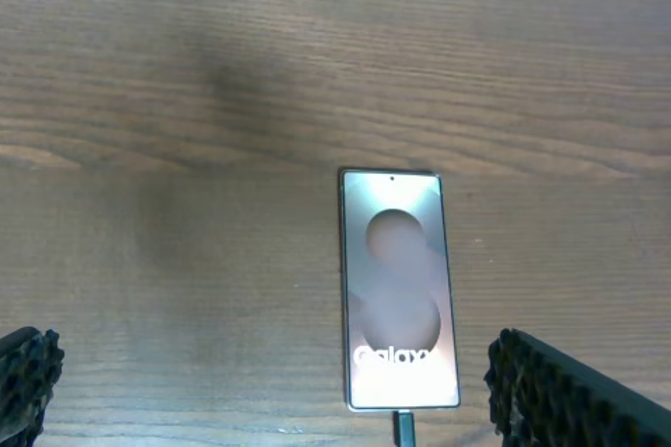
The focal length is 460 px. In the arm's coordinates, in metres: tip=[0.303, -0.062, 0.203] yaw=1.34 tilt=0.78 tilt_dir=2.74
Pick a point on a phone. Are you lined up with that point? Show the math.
Phone: pixel (397, 286)
Going straight down, the gripper lands at: (217, 346)
Gap right in the picture: about 0.122 m
Gap up in the picture: about 0.041 m
Picture right, in the arm's axes = (cos(yaw), sin(yaw)) = (cos(1.34), sin(1.34)) = (0.229, 0.973)
Picture up, in the arm's axes = (-sin(yaw), cos(yaw)) = (-0.973, 0.229)
Move = gap right * picture right + gap up * picture up = 0.122 * (0.229, 0.973) + 0.041 * (-0.973, 0.229) = (-0.012, 0.128) m
Target = tip + move = (0.303, -0.062) + (-0.012, 0.128) = (0.291, 0.066) m
Distance to move = sqrt((-0.012)^2 + 0.128^2) = 0.129 m
Lined up (within 0.02 m)? 0.129 >= 0.02, so no
